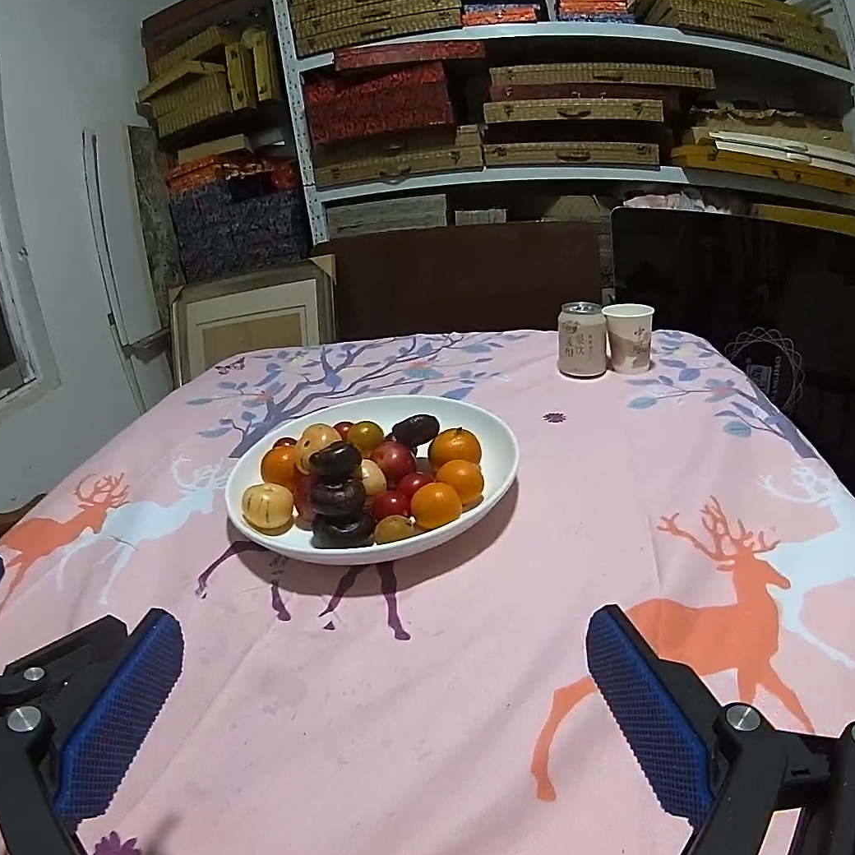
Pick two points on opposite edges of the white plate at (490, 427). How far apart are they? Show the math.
Real span ~ 25.0 cm
Edges: (227, 504), (518, 456)
Apparent span = sqrt((518 - 227)**2 + (504 - 456)**2) = 295 px
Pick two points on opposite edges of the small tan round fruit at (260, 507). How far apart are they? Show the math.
Real span ~ 4.1 cm
Edges: (242, 507), (293, 507)
Apparent span = 293 - 242 = 51 px
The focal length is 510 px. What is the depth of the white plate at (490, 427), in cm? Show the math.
Depth = focal length * real span / apparent span = 510 * 25.0 / 295 = 43.2 cm
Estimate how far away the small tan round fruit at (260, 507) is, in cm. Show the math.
Depth = focal length * real span / apparent span = 510 * 4.1 / 51 = 41.0 cm
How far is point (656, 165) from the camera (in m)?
1.13
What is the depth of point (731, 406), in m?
0.47
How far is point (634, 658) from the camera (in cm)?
8.6
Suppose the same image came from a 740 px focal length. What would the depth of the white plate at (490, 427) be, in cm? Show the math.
Depth = focal length * real span / apparent span = 740 * 25.0 / 295 = 62.7 cm
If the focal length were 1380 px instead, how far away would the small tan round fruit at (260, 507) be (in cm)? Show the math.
Depth = focal length * real span / apparent span = 1380 * 4.1 / 51 = 110.9 cm
